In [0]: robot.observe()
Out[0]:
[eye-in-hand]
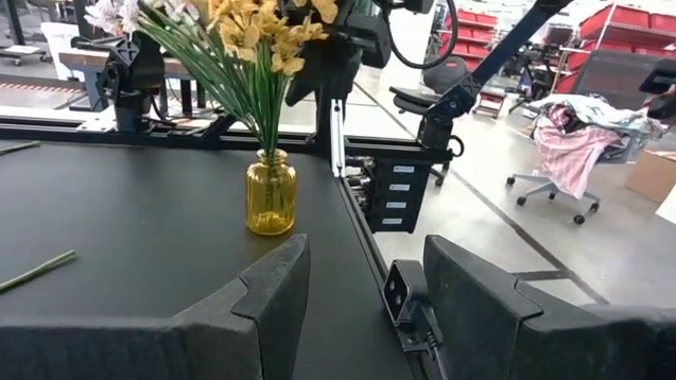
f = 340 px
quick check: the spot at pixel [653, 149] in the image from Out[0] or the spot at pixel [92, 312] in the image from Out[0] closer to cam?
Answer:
the spot at pixel [92, 312] in the image from Out[0]
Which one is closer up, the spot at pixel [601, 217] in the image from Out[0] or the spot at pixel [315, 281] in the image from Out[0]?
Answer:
the spot at pixel [315, 281] in the image from Out[0]
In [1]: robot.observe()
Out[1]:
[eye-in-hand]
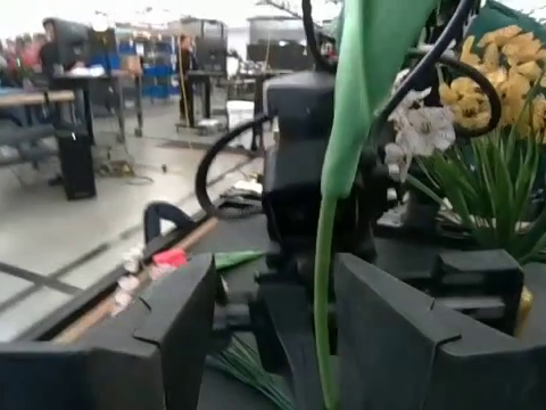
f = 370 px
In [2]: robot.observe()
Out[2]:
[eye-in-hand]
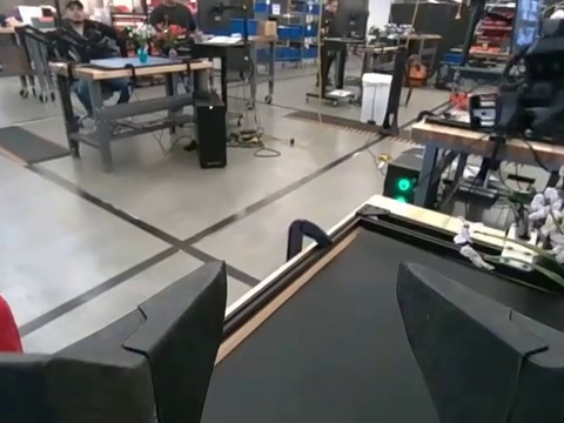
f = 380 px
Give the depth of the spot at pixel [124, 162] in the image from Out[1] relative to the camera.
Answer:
429.1 cm
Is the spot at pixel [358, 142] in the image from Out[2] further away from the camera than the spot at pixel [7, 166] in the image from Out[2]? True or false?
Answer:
true
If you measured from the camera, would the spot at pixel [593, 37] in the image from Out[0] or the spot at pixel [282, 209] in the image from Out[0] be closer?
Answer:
the spot at pixel [282, 209] in the image from Out[0]
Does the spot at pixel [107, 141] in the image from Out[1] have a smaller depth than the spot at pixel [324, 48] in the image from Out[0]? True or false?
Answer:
false
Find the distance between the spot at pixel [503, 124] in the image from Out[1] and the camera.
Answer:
32.2 cm
